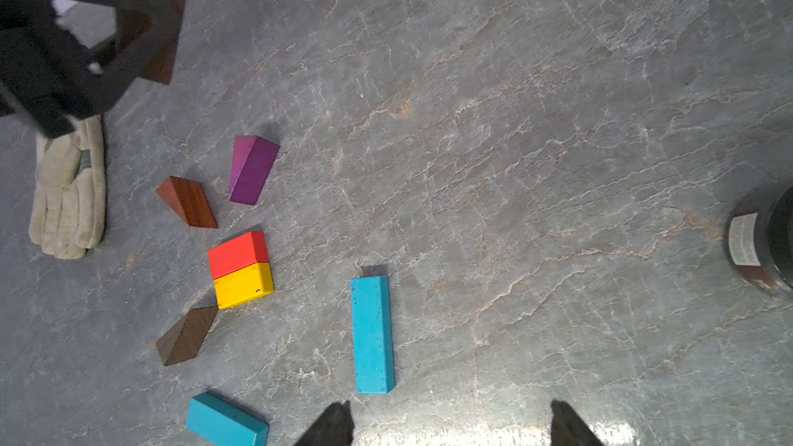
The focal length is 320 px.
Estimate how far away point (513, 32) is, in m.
0.260
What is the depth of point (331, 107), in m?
0.307
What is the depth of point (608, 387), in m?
0.227
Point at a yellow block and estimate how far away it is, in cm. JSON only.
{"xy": [246, 283], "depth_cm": 30.7}
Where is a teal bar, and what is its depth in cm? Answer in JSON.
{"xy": [230, 429], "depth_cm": 30.5}
